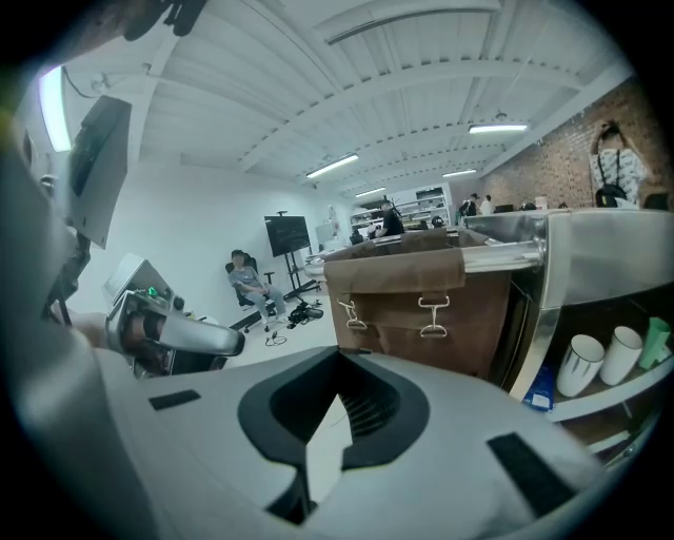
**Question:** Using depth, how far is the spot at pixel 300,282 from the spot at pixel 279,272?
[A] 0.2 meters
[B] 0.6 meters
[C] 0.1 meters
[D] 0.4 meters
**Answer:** B

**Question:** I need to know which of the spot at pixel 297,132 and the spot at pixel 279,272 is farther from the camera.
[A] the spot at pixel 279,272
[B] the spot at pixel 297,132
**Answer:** A

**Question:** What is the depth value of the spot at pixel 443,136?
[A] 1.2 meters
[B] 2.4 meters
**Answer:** B

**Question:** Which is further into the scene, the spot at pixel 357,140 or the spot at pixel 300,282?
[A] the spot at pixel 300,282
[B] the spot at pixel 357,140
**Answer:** A

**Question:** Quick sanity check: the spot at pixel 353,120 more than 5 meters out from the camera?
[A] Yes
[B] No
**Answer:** B

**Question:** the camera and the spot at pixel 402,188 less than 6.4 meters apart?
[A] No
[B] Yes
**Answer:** B

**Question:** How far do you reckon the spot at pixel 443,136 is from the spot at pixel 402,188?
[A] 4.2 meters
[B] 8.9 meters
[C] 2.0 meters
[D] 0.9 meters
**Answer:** C

